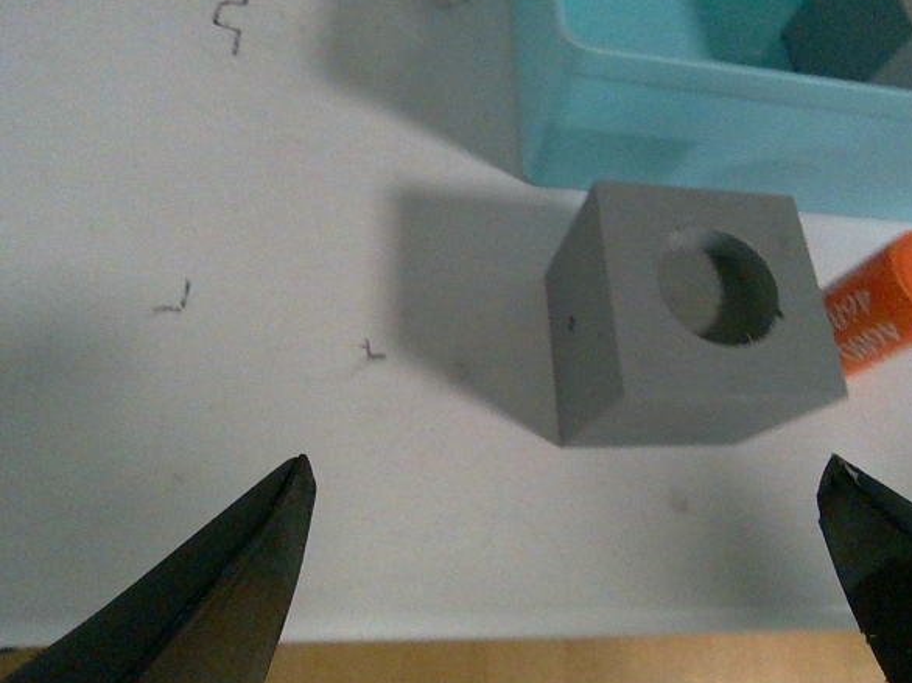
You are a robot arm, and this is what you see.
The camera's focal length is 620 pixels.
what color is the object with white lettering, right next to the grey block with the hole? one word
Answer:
orange
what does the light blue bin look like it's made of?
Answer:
It looks like it's made of plastic.
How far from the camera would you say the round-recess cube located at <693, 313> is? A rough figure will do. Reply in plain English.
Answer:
24 cm.
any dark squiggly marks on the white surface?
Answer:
yes, a few
